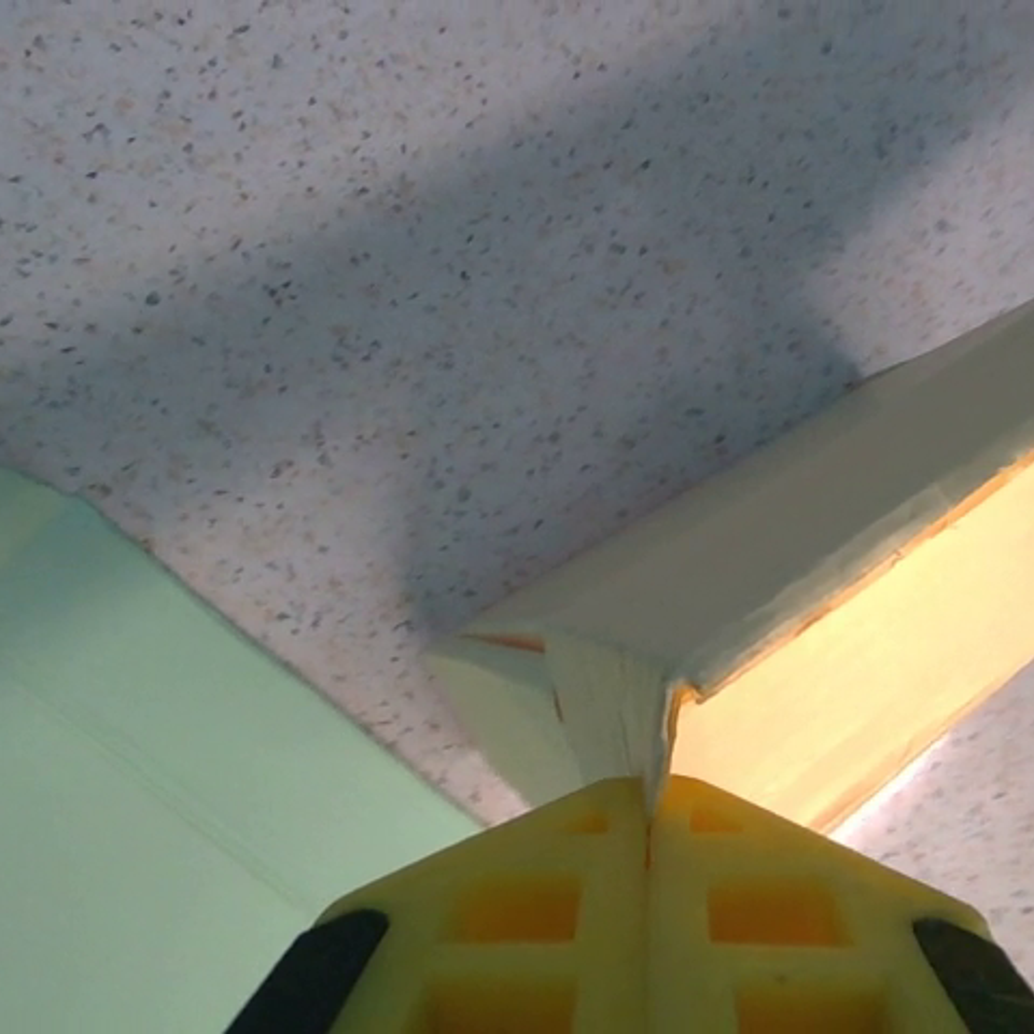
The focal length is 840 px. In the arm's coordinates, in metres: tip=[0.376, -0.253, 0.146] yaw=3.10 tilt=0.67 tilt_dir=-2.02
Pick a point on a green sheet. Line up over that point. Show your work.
Green sheet: at (121, 798)
Going straight down, the gripper lands at: (501, 713)
Gap right in the image ≈ -0.087 m
Gap up in the image ≈ -0.018 m
Image right, in the arm's axes = (cos(yaw), sin(yaw)) = (cos(3.10), sin(3.10)) = (-0.999, 0.042)
Image up, in the arm's axes = (-sin(yaw), cos(yaw)) = (-0.042, -0.999)
Move = gap right × image right + gap up × image up = -0.087 × (-0.999, 0.042) + (-0.018) × (-0.042, -0.999) = (0.088, 0.014) m
New position = tip + move = (0.376, -0.253) + (0.088, 0.014) = (0.464, -0.239) m
Length of the move = √(0.088² + 0.014²) = 0.089 m
Already lined up (within 0.02 m)? 0.089 ≥ 0.02, so no
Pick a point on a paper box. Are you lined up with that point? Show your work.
Paper box: at (918, 539)
Going straight down, the gripper lands at: (501, 713)
Gap right in the image ≈ 0.027 m
Gap up in the image ≈ 0.031 m
Image right, in the arm's axes = (cos(yaw), sin(yaw)) = (cos(3.10), sin(3.10)) = (-0.999, 0.042)
Image up, in the arm's axes = (-sin(yaw), cos(yaw)) = (-0.042, -0.999)
Move = gap right × image right + gap up × image up = 0.027 × (-0.999, 0.042) + 0.031 × (-0.042, -0.999) = (-0.028, -0.030) m
New position = tip + move = (0.376, -0.253) + (-0.028, -0.030) = (0.348, -0.283) m
Length of the move = √((-0.028)² + (-0.030)²) = 0.041 m
Lined up (within 0.02 m)? 0.041 ≥ 0.02, so no
